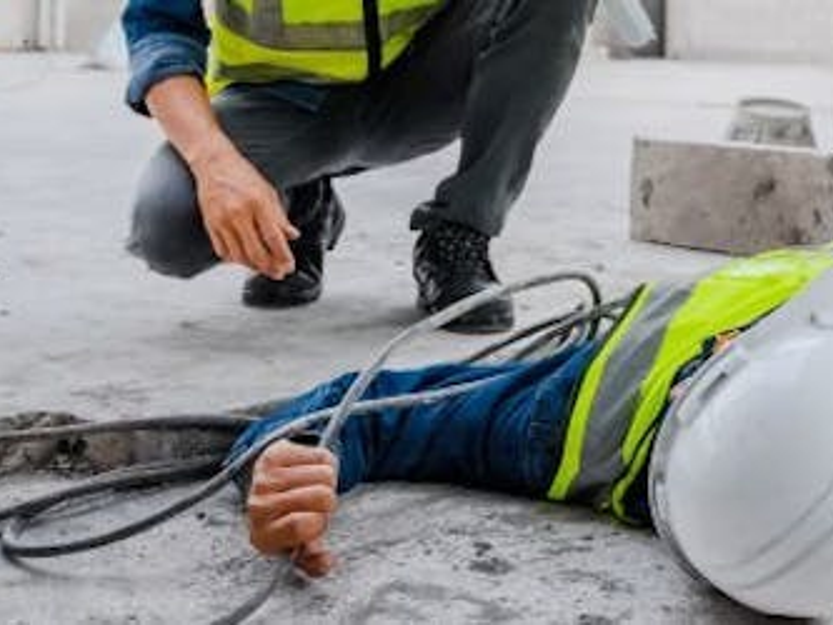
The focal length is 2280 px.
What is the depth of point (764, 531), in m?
1.654
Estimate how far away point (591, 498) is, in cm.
209.0
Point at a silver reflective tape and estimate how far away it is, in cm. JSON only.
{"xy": [624, 391], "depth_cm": 198.5}
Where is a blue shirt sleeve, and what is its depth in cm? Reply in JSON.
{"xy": [454, 426], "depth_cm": 215.5}
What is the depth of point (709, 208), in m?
3.846
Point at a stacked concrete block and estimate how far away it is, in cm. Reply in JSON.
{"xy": [744, 196], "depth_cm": 378.2}
